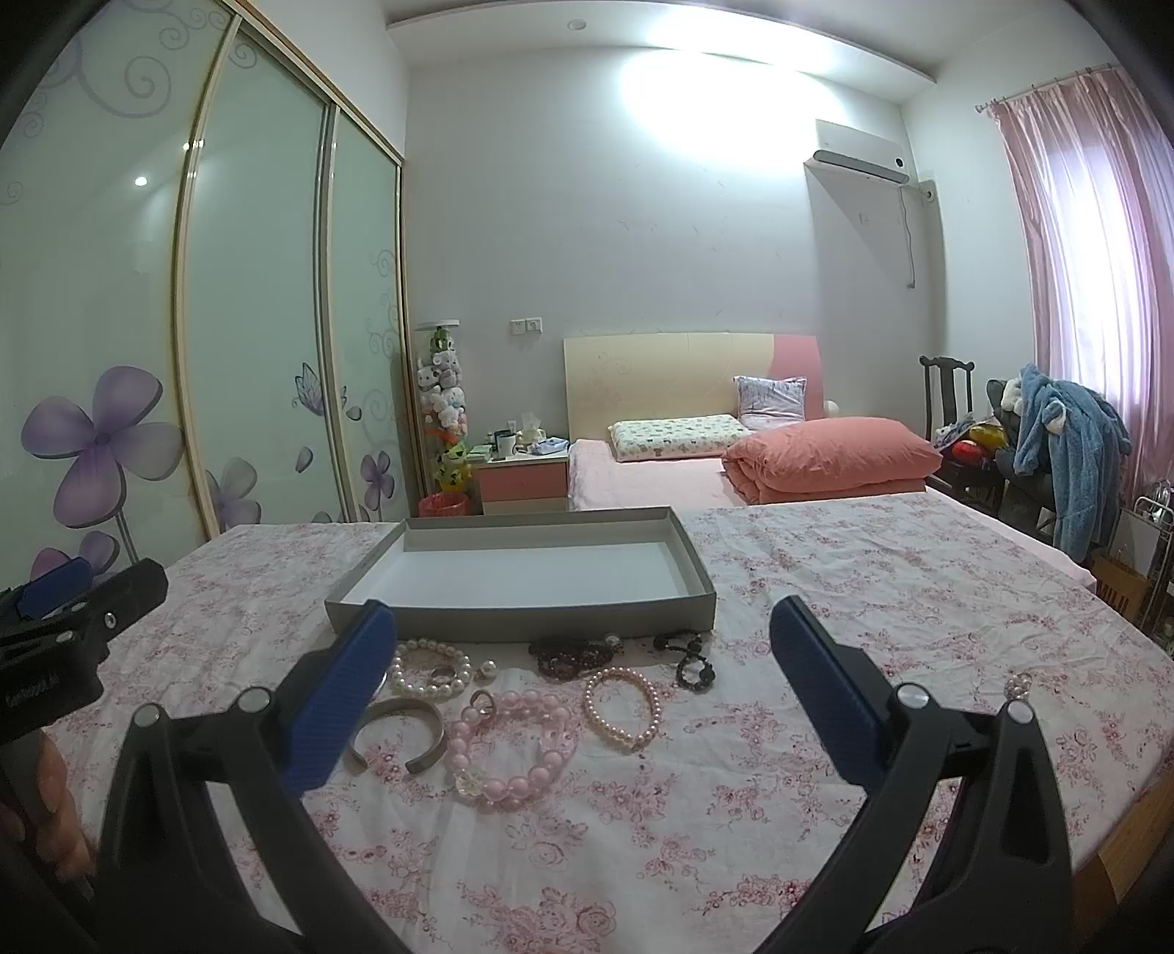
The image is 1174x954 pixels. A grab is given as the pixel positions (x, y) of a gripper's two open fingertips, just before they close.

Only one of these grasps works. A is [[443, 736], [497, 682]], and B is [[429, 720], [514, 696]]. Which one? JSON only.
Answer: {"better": "A", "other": "blocked"}

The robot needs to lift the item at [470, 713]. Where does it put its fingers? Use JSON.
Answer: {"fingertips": [[454, 732], [494, 688]]}

